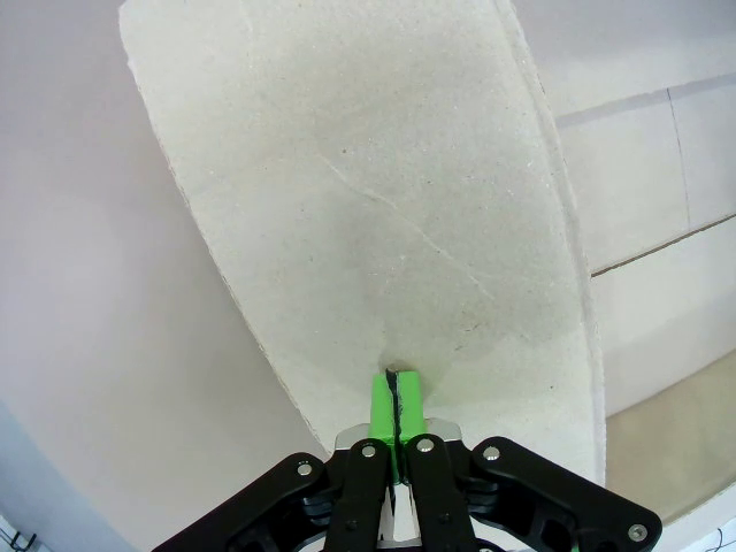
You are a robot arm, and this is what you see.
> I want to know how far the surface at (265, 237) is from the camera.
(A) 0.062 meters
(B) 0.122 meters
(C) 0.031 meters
(B)
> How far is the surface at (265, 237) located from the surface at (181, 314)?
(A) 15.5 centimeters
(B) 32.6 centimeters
(A)
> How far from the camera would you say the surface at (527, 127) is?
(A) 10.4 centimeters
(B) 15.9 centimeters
(A)
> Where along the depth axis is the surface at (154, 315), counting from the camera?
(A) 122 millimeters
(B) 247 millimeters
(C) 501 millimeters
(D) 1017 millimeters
(B)
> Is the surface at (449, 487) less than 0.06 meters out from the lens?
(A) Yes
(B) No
(B)
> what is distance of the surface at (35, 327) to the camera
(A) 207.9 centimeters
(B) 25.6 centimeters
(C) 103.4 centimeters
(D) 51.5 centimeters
(B)
